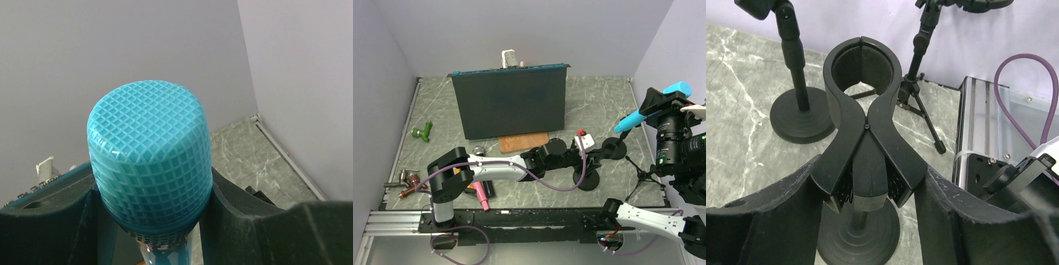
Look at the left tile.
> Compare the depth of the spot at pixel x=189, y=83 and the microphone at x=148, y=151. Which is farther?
I think the spot at pixel x=189, y=83.
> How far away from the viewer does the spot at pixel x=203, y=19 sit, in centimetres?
Roughly 65.2 centimetres from the viewpoint.
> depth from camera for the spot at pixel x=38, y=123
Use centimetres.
The spot at pixel x=38, y=123 sits about 73.6 centimetres away.
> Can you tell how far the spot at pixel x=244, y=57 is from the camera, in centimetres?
Roughly 74.5 centimetres.
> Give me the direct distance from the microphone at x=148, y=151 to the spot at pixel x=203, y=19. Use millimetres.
The distance is about 675 millimetres.
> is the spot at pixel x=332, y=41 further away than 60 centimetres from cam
No
